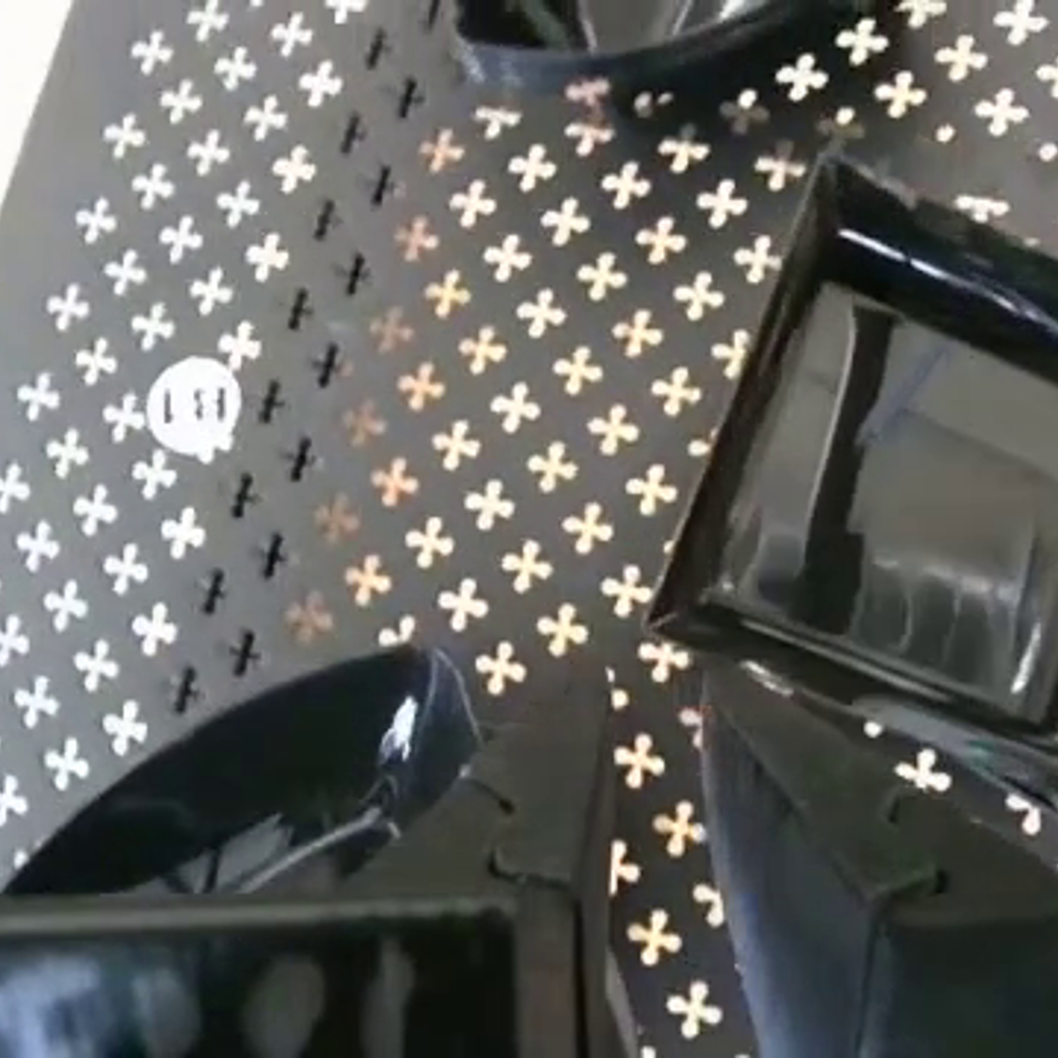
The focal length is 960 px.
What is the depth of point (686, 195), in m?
0.15
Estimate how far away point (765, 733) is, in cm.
8.5
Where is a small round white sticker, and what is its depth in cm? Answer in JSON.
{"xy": [195, 407], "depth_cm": 15.5}
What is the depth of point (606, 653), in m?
0.14
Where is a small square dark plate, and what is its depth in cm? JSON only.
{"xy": [1012, 495], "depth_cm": 13.0}
